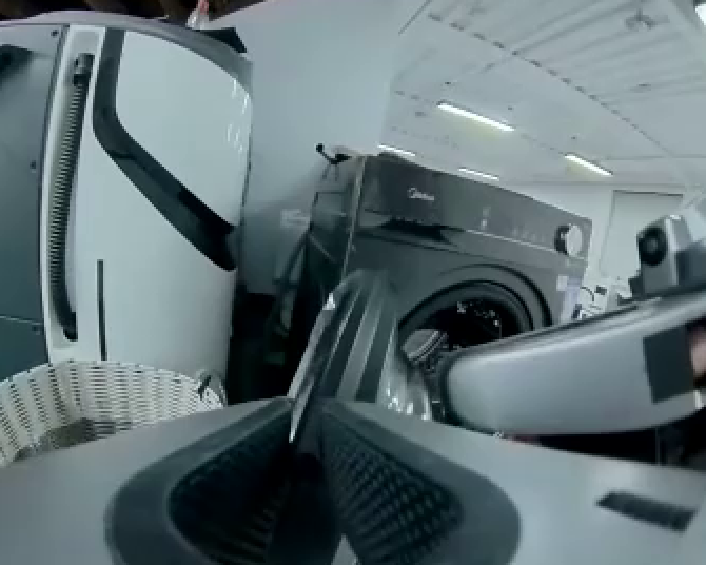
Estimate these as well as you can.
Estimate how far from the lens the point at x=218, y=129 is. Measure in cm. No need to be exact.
52 cm
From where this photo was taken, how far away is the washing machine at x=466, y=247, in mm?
574 mm
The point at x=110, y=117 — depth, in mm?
396 mm
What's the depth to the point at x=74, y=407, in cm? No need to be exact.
45 cm
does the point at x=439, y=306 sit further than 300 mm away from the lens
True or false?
true
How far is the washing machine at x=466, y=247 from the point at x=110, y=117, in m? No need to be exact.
0.67 m
